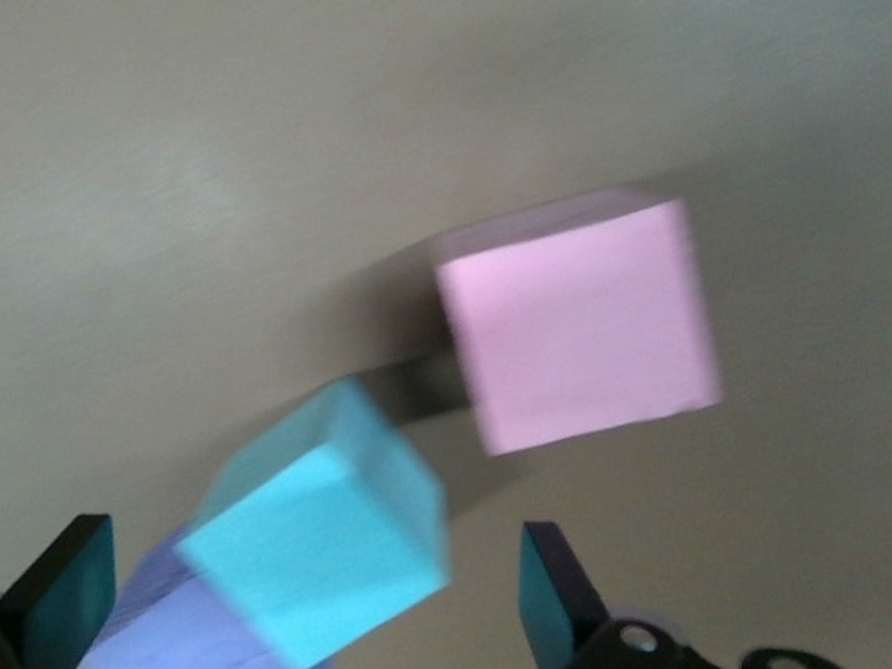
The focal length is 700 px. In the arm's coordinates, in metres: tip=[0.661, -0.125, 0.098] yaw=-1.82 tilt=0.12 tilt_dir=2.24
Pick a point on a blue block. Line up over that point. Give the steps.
Blue block: pixel (317, 533)
Going straight down, the gripper lands at: (337, 478)
Offset right in the image: about -0.007 m
Offset up in the image: about -0.018 m
Image right, in the arm's axes = (cos(yaw), sin(yaw)) = (cos(-1.82), sin(-1.82)) = (-0.247, -0.969)
Image up, in the arm's axes = (-sin(yaw), cos(yaw)) = (0.969, -0.247)
Move = offset right * image right + offset up * image up = -0.007 * (-0.247, -0.969) + (-0.018) * (0.969, -0.247) = (-0.016, 0.011) m
New position = tip + move = (0.661, -0.125) + (-0.016, 0.011) = (0.645, -0.114) m
Length of the move = sqrt((-0.016)^2 + 0.011^2) = 0.019 m
Lined up already (within 0.02 m)? 0.019 < 0.02, so yes
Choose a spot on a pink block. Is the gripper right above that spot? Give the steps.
Pink block: pixel (572, 297)
Going straight down, the gripper lands at: (337, 478)
Offset right in the image: about 0.068 m
Offset up in the image: about 0.054 m
Image right, in the arm's axes = (cos(yaw), sin(yaw)) = (cos(-1.82), sin(-1.82)) = (-0.247, -0.969)
Image up, in the arm's axes = (-sin(yaw), cos(yaw)) = (0.969, -0.247)
Move = offset right * image right + offset up * image up = 0.068 * (-0.247, -0.969) + 0.054 * (0.969, -0.247) = (0.036, -0.079) m
New position = tip + move = (0.661, -0.125) + (0.036, -0.079) = (0.697, -0.204) m
Length of the move = sqrt(0.036^2 + (-0.079)^2) = 0.087 m
Lined up (within 0.02 m)? 0.087 >= 0.02, so no
